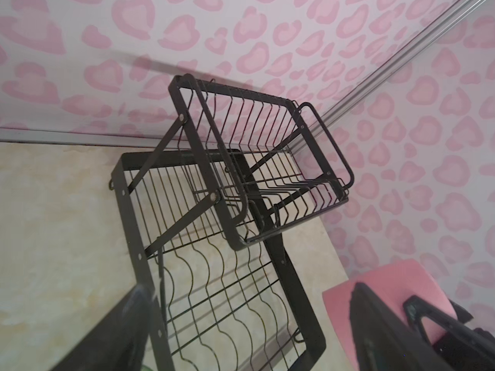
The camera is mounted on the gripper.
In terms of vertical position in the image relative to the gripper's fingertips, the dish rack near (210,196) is further up.
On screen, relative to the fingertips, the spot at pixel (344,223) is higher.
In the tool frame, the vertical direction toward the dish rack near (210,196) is down.
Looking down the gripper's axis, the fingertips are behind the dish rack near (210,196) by 158 mm.
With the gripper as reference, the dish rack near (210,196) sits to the left.
